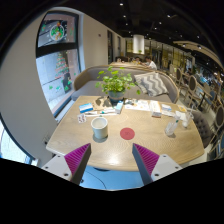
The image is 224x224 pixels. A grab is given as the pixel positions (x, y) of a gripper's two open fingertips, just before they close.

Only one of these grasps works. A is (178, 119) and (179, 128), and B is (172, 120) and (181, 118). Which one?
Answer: B

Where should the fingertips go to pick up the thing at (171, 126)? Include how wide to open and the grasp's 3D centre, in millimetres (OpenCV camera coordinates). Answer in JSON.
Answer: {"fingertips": [[172, 116], [180, 121]], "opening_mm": 63, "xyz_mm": [373, 42, 406]}

